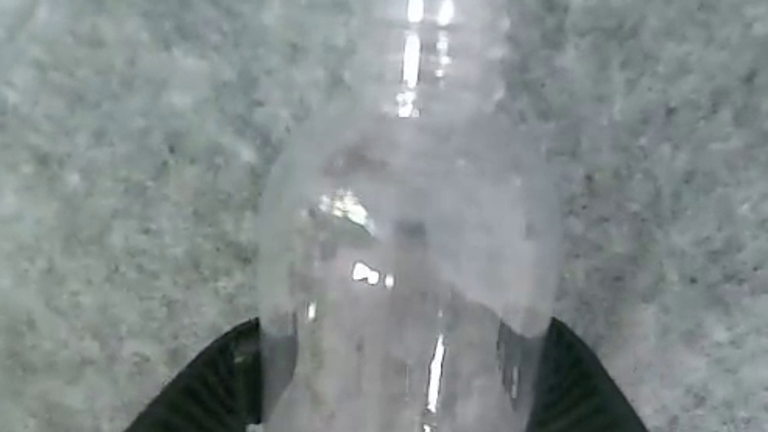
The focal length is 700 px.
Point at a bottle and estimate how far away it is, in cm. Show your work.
Position in the image: (408, 217)
Edges: (260, 285), (555, 285)
Span in pixels = 555 - 260 = 295 px
Physical span: about 5.2 cm
Distance = focal length * physical span / span in pixels = 700 * 5.2 / 295 = 12.3 cm
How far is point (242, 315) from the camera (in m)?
0.130
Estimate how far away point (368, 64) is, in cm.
10.8
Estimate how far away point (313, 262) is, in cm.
11.6
